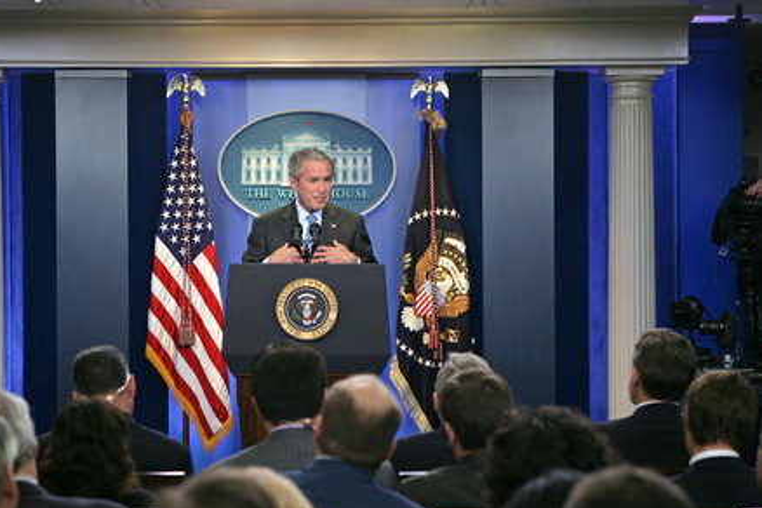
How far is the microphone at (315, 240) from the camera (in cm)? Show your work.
Edge pixels: (316, 221), (311, 258)
Real size across the view ~ 18.7 cm
Size in the image = sqrt((316 - 311)**2 + (258 - 221)**2) = 37 px
Focal length ~ 1170 px
Distance from the camera = focal length * real size / size in the image = 1170 * 18.7 / 37 = 591.3 cm
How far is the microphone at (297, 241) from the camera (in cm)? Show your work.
Edge pixels: (298, 225), (298, 253)
Real size across the view ~ 14.7 cm
Size in the image = 253 - 225 = 28 px
Distance from the camera = focal length * real size / size in the image = 1170 * 14.7 / 28 = 614.2 cm
